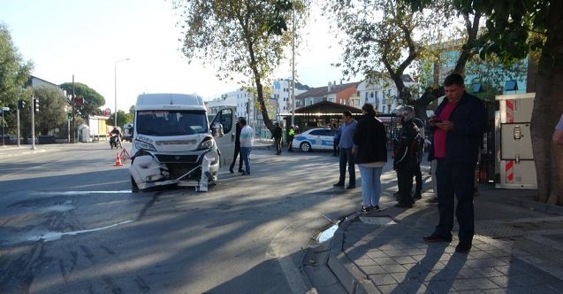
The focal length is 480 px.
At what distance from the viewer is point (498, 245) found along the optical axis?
5.65m

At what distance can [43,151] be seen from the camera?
33.2 m

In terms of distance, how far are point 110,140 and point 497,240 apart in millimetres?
33494

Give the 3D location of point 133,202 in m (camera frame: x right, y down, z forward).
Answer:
(-3.02, 1.13, 9.88)

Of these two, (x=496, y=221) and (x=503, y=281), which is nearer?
(x=503, y=281)

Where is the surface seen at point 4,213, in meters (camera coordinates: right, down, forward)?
(-4.97, 1.20, 8.67)

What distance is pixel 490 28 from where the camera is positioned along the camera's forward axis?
7320 millimetres

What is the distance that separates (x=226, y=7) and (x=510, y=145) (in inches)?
851

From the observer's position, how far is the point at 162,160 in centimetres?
1100

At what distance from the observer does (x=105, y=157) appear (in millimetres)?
24719

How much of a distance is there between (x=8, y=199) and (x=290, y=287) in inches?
316

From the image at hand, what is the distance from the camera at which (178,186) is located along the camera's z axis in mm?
12047

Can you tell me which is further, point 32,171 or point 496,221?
point 32,171

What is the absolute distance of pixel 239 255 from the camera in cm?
600

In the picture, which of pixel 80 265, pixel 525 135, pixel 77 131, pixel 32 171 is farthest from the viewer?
pixel 77 131

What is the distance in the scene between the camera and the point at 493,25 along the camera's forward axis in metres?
7.32

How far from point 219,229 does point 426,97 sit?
16.6m

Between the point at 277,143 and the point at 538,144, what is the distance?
18.5 metres

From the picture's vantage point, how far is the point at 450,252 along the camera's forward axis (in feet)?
17.5

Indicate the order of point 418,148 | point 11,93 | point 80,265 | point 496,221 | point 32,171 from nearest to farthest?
point 80,265, point 496,221, point 418,148, point 32,171, point 11,93

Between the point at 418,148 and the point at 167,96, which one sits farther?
the point at 167,96

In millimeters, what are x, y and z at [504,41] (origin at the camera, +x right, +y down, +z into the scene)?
(3404, -1614, 7375)

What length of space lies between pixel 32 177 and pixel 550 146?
45.3ft
